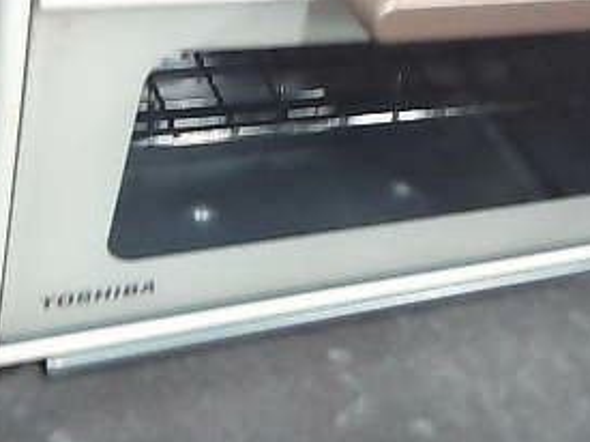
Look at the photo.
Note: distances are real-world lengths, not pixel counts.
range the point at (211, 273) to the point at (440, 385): 12.5 cm
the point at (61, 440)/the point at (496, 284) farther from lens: the point at (496, 284)
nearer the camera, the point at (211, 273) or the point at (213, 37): the point at (213, 37)
